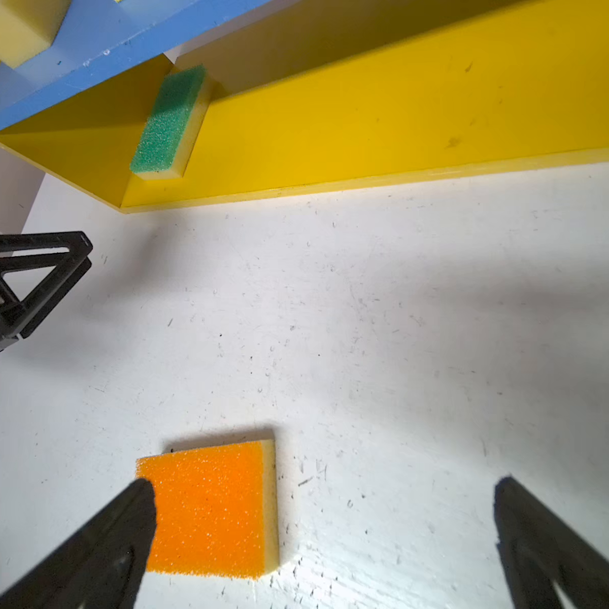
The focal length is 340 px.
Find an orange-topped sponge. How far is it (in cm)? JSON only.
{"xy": [216, 536], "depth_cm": 21.3}
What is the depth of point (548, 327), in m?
0.177
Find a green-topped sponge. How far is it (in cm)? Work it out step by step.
Position in the image: (175, 119)
Edge pixels: (152, 179), (196, 67)
Apparent size = √((196 − 152)² + (179 − 67)²) = 120 px
True size ≈ 12.1 cm
Distance = focal length × true size ÷ apparent size = 340 × 12.1 ÷ 120 = 34.3 cm
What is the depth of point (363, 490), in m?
0.197
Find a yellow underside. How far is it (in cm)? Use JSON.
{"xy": [497, 92], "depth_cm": 21.3}
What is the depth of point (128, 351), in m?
0.337
